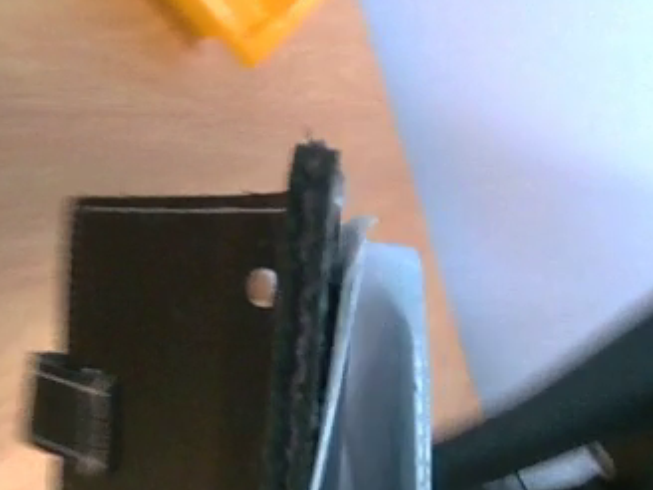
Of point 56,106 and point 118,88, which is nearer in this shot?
point 56,106

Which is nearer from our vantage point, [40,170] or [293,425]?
[293,425]

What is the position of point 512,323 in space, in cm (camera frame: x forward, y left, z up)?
(71.6, -16.8, -7.2)

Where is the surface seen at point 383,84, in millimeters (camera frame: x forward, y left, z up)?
(701, -49, 141)

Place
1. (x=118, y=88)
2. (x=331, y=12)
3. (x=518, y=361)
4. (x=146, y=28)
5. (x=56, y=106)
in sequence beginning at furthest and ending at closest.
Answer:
(x=518, y=361), (x=331, y=12), (x=146, y=28), (x=118, y=88), (x=56, y=106)

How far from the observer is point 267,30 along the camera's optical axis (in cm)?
40.2

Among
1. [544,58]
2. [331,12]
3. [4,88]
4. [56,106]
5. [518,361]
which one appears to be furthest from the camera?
[518,361]

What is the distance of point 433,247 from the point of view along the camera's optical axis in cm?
71.5

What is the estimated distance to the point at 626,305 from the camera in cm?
68.2

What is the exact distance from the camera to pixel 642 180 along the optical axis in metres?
0.662

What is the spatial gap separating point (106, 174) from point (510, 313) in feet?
1.568

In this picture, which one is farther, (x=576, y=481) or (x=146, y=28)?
(x=146, y=28)

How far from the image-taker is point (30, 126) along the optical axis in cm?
29.2

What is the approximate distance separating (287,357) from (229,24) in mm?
340

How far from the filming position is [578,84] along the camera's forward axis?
668 mm

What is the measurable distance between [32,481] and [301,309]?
209 millimetres

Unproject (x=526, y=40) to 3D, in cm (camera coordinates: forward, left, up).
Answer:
(67.7, -16.8, 17.2)

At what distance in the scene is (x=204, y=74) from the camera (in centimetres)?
42.1

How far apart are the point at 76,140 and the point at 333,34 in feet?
1.129

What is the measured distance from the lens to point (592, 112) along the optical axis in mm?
667

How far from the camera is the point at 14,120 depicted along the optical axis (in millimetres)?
286

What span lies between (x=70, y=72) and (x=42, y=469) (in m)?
0.162

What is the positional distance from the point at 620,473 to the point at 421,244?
1.735 feet
